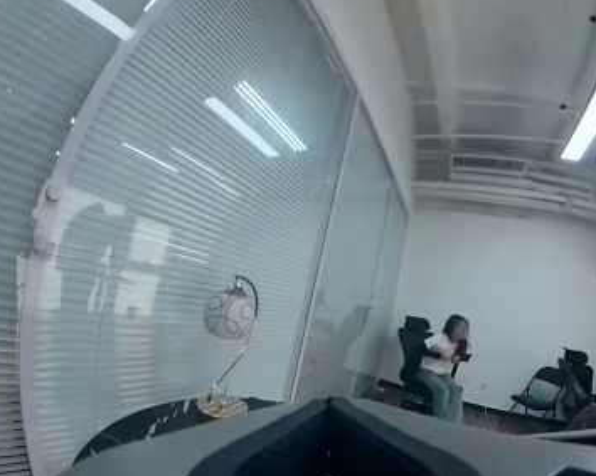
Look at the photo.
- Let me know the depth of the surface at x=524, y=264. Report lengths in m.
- Somewhere near 2.38 metres.
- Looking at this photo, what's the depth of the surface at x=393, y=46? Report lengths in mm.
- Somewhere near 2003 millimetres.
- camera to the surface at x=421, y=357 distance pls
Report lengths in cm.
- That's 212 centimetres.
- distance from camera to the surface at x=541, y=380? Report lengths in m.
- Depth: 1.88 metres.
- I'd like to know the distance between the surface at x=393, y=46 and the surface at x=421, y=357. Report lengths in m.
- Estimated: 3.00 metres.
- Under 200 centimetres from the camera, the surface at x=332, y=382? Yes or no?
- Yes.
